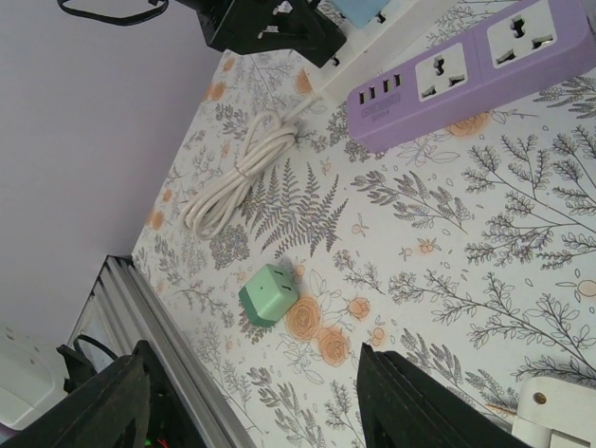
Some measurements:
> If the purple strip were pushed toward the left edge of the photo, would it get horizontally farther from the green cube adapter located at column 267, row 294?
no
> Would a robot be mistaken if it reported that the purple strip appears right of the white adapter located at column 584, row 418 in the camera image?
yes
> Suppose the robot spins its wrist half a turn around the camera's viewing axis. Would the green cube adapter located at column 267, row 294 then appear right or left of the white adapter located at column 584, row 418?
right
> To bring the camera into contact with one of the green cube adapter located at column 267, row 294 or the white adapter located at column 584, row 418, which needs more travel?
the green cube adapter
